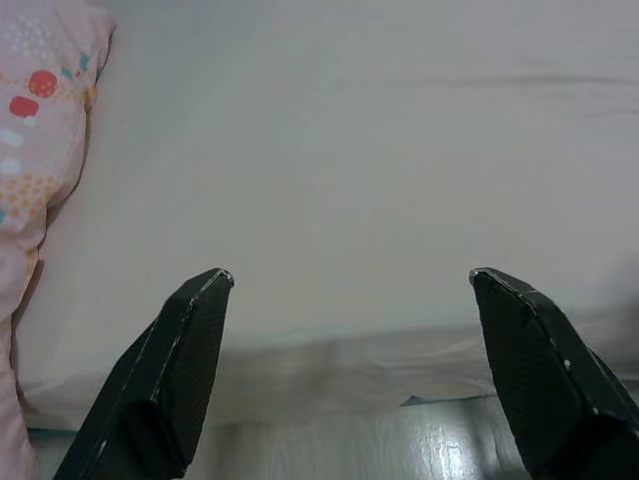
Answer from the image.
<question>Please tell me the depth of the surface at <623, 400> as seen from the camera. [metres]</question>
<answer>0.064 metres</answer>
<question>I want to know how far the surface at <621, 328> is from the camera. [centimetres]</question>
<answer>31.9 centimetres</answer>
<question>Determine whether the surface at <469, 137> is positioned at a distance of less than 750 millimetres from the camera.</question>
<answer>yes</answer>
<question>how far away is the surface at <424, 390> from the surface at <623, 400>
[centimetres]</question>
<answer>33.7 centimetres</answer>
